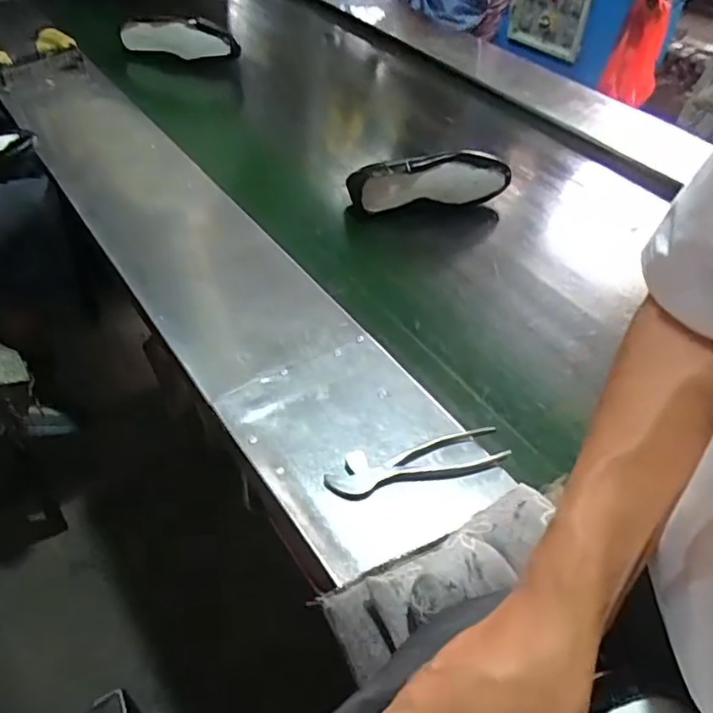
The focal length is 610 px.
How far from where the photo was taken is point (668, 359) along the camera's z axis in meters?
0.334

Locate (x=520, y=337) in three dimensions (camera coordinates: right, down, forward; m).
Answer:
(0.241, -0.028, 0.892)

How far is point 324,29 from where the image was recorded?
174.6 cm

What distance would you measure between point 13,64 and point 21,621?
1132 mm

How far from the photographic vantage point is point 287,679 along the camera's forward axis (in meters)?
1.266

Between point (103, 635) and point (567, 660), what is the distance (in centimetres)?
126.9

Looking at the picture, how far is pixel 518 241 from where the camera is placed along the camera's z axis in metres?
1.050

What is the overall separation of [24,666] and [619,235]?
1.408 meters

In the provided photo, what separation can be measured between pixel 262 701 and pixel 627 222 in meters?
1.176

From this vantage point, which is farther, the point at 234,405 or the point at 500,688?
the point at 234,405

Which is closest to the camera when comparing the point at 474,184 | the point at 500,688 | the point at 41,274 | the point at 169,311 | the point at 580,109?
the point at 500,688

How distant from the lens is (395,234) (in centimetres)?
102.5

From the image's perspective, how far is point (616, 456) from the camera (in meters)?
0.312

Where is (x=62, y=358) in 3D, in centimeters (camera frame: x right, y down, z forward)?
(-64.7, 0.5, 133.9)

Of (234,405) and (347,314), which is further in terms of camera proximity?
(347,314)

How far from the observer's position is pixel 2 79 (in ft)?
4.075

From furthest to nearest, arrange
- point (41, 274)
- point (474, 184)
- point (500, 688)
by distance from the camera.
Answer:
point (41, 274)
point (474, 184)
point (500, 688)

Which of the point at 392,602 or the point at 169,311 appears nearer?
the point at 392,602

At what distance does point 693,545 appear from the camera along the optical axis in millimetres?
270

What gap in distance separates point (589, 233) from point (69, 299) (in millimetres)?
1037

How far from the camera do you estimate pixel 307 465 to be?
2.078 ft

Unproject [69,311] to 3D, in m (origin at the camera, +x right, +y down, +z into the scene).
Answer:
(-0.605, -0.096, 1.284)

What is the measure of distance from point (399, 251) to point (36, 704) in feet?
3.676
